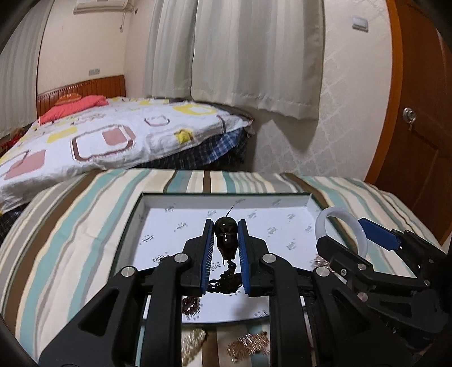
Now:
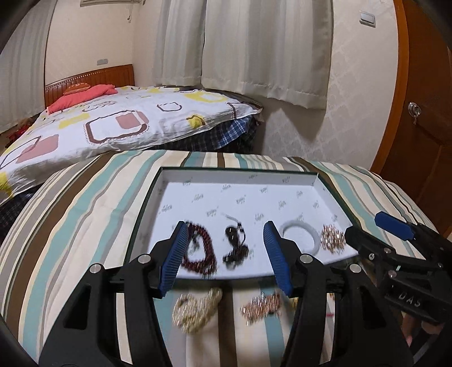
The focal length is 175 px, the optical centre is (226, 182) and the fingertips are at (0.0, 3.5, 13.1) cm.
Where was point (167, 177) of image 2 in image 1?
[149, 203]
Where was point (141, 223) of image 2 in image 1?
[121, 255]
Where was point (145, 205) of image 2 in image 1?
[125, 235]
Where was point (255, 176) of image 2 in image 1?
[243, 200]
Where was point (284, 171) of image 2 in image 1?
[274, 193]
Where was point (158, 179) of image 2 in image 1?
[139, 205]
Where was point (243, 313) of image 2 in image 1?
[228, 352]
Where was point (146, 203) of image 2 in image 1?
[126, 232]
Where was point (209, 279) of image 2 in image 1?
[191, 322]
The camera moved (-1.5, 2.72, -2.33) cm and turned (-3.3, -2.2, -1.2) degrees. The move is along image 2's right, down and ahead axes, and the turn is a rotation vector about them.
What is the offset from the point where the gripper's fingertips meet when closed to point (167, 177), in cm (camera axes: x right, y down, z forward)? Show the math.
Match in image 1: (149, 203)
Lens distortion: too large to triangulate
Depth ~ 32.0 cm
Right of the camera ~ -11.2 cm
Down from the camera ~ -0.8 cm
From the fingertips = (right, down, depth) - fingertips = (-11.2, -0.8, 32.0) - (0.0, 3.5, 13.1) = (-11.2, -4.3, 18.9) cm
Between the fingers? no
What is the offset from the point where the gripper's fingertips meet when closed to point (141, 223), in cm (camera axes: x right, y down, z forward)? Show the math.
Match in image 1: (121, 255)
Lens distortion: too large to triangulate
Depth ~ 20.8 cm
Right of the camera ~ -11.3 cm
Down from the camera ~ 5.5 cm
From the fingertips = (right, down, depth) - fingertips = (-11.3, 5.5, 20.8) - (0.0, 3.5, 13.1) = (-11.3, 2.0, 7.7) cm
Between the fingers? no
